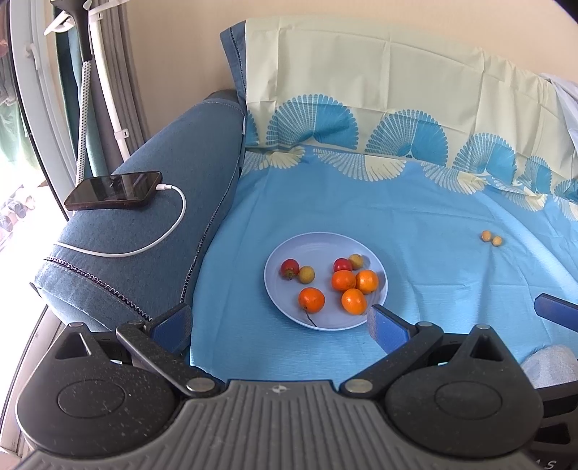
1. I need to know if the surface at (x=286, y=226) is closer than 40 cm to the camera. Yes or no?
No
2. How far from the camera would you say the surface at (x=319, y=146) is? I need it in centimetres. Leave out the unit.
69.6
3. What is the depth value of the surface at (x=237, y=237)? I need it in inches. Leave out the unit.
18.5
